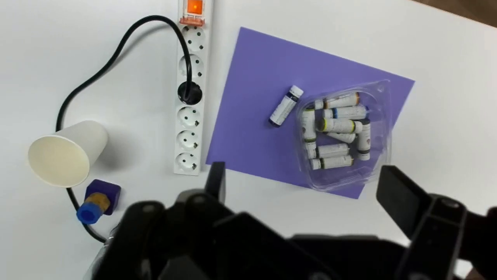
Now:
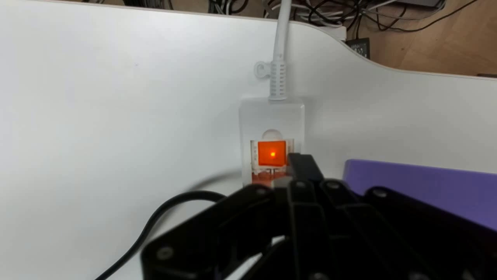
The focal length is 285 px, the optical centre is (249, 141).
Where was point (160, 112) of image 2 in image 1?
out of view
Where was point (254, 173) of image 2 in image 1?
[184, 16]
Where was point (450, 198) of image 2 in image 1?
[294, 61]
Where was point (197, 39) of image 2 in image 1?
out of view
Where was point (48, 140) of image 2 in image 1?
out of view
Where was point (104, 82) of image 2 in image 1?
out of view
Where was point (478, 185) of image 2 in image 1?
[308, 55]
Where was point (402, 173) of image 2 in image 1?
[269, 41]
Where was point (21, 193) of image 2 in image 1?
[36, 16]
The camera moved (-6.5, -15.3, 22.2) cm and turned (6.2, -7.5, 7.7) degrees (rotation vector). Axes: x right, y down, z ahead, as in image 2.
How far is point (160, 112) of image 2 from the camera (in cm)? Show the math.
Same point in image 1: out of view, so can't triangulate
Depth: about 25.4 cm
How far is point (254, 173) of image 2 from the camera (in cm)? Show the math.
Same point in image 1: (184, 16)
Lens distortion: small
Corrected for the turn = (184, 16) rotated by (-6.2, 7.5, -7.7) degrees = (211, 60)
Parallax in y = 60 - 173 = -113 px
Pixels from centre = 60 - 141 = -81 px
Depth = (focal length * move down - pixels from centre * move ahead) / parallax = (285 * (-15.3) - (-81) * 22.2) / (-113) = (-4360.5 - (-1798.2)) / (-113) = -2562.3 / (-113) = 22.7 cm
